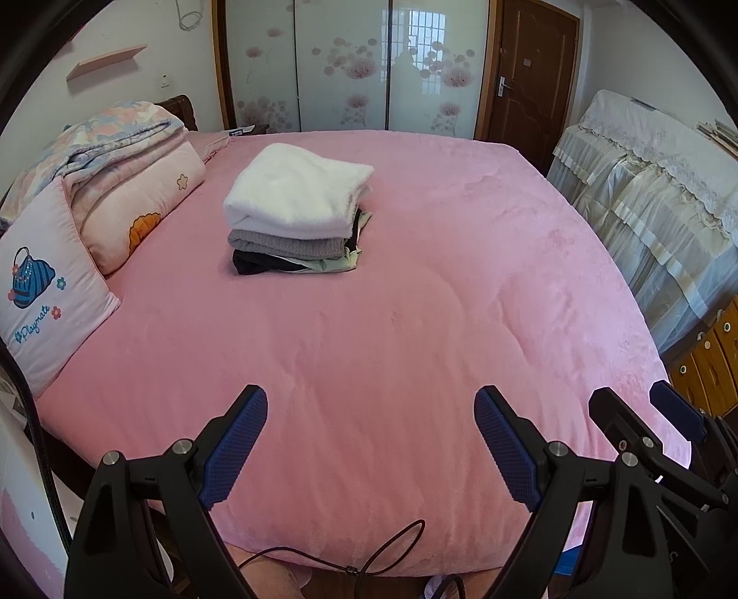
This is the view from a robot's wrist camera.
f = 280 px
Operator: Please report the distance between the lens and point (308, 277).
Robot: Approx. 51.6 cm.
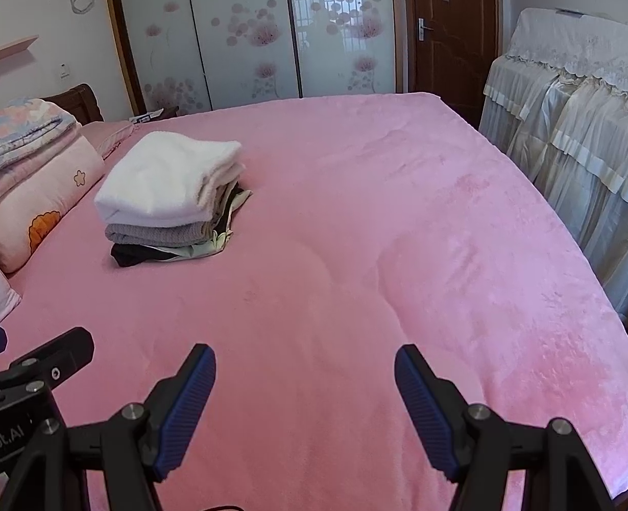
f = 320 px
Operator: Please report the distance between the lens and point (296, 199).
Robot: Approx. 69.3 cm.
